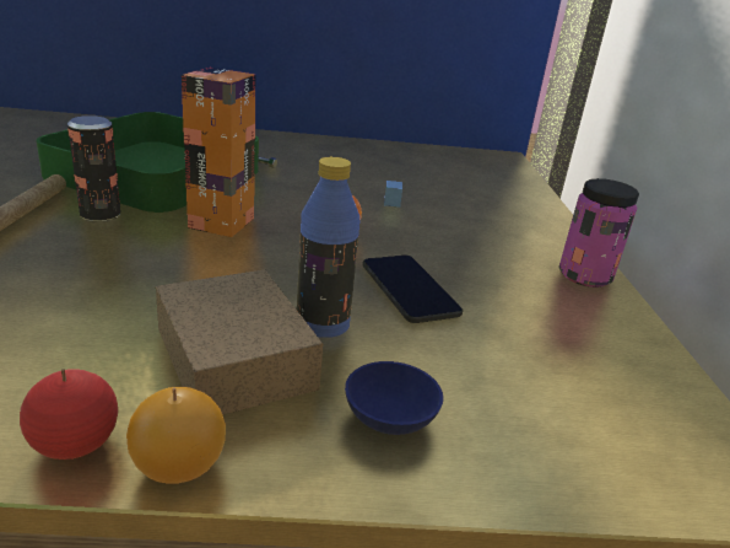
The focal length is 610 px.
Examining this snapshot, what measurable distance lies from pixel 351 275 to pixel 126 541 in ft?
3.748

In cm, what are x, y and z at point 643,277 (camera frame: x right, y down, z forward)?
(46.8, 0.5, 103.2)

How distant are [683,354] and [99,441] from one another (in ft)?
1.963

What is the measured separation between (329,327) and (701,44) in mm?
726

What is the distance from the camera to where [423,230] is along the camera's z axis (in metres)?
0.918

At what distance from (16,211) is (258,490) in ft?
1.858

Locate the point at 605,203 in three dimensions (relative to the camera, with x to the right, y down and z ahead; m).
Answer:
(0.294, -0.086, 0.752)

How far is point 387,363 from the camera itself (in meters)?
0.564

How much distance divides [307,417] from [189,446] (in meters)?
0.130

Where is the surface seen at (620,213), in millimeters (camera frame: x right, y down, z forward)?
(312, -74, 751)

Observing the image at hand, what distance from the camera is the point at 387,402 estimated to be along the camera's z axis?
55.3 cm

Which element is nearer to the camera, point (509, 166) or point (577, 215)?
point (577, 215)

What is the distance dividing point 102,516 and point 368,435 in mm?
212

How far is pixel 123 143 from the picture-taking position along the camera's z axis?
1109 mm

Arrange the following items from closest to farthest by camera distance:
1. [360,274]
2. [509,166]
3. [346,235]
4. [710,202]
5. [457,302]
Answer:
[346,235] < [457,302] < [360,274] < [710,202] < [509,166]

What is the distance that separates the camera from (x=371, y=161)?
1.192 meters

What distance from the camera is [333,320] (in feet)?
2.079

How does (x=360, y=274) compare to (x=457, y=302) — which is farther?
(x=360, y=274)

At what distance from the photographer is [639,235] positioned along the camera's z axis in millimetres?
1055

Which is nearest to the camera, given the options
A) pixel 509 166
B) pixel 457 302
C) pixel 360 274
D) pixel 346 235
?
pixel 346 235

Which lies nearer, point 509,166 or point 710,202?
point 710,202

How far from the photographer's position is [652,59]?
3.478ft

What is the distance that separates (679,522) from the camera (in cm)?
46.8
